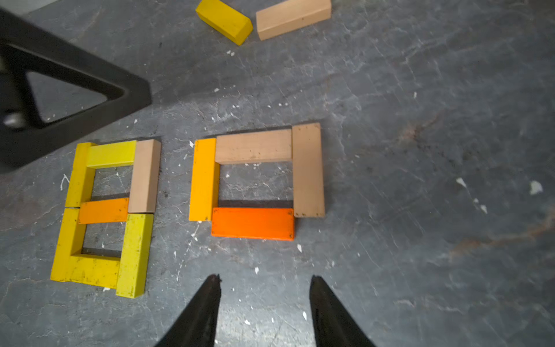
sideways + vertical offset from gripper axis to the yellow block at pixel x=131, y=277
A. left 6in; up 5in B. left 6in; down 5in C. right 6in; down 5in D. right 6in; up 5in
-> B. left 6in; down 5in
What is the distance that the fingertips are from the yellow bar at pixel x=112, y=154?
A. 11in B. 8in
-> A. 11in
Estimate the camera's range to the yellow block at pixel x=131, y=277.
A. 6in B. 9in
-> B. 9in
